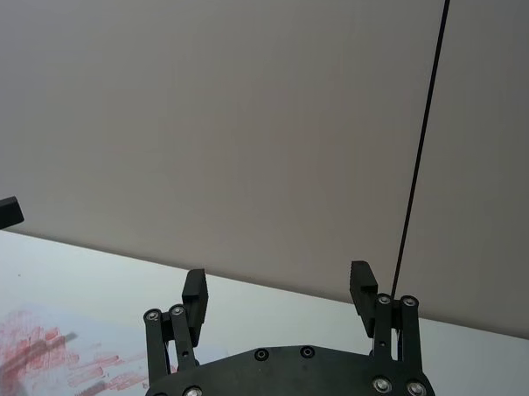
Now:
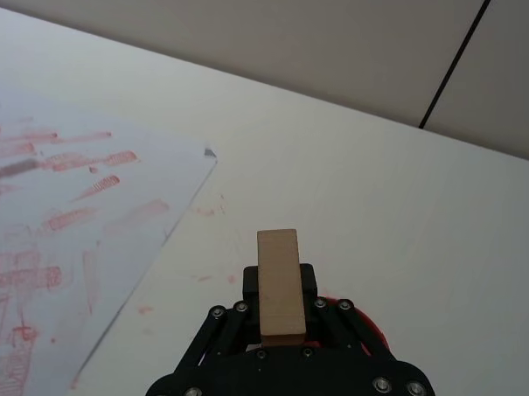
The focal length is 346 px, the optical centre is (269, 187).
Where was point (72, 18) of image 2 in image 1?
[123, 247]
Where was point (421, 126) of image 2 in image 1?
hidden
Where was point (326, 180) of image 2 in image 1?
hidden
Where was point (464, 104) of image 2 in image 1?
[417, 293]
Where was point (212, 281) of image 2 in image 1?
out of view
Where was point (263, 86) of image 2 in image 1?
[266, 289]
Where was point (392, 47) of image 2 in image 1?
[354, 258]
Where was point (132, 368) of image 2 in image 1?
out of view
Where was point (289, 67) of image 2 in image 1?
[284, 274]
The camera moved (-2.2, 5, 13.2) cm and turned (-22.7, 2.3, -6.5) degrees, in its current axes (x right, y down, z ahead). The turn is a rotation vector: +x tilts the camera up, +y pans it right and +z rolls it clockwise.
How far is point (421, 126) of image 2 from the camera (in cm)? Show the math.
Same point in image 1: hidden, so can't triangulate
Depth by eye ≈ 34.0 cm
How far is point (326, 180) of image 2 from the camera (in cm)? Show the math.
Same point in image 1: hidden, so can't triangulate
Depth by eye ≈ 27.0 cm
